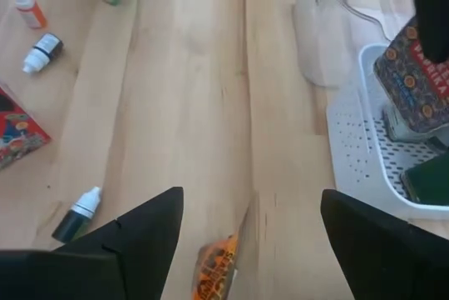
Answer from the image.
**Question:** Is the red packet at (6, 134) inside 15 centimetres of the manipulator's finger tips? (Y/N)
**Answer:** N.

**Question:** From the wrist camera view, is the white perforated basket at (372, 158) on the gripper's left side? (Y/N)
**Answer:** N.

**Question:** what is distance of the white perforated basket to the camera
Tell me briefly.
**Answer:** Around 20.4 centimetres.

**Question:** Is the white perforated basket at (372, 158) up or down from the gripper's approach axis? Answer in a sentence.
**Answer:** Move the gripper down.

